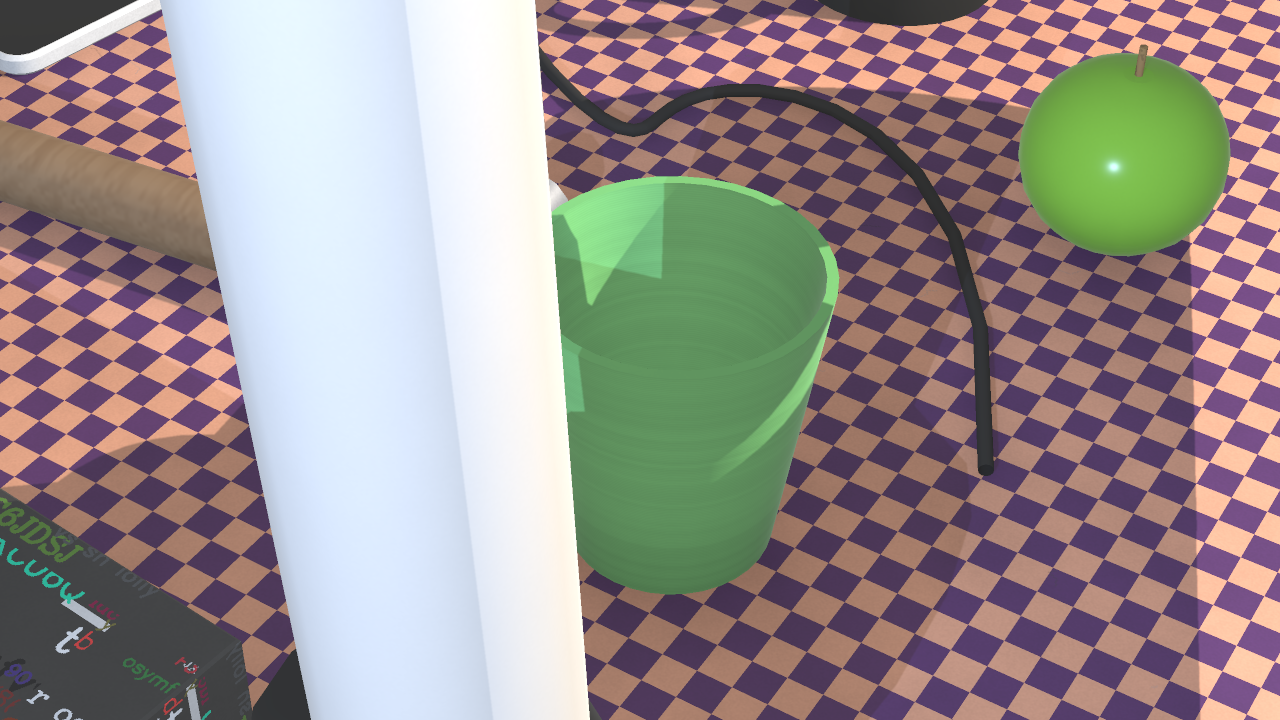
Estimate how far from the lens the cup at (685,434) is. Use cm.
=> Roughly 54.2 cm
does the surface at (1083,290) sit closer to the lens than the surface at (275,587) does
Return a boolean.
=> False
Nearer to camera: the surface at (1029,236), or the surface at (347,430)?
=> The surface at (347,430)
Estimate depth: the surface at (327,36). Use cm.
=> Roughly 27.1 cm
Say how far the surface at (1083,290) is from the cup at (685,434). Use cm.
=> Roughly 20.1 cm
How far back from the lens is the surface at (1095,250) (cm)?
=> Roughly 69.3 cm
Work out how far the surface at (347,430) is from the surface at (1095,250). Use cm.
=> Roughly 42.0 cm
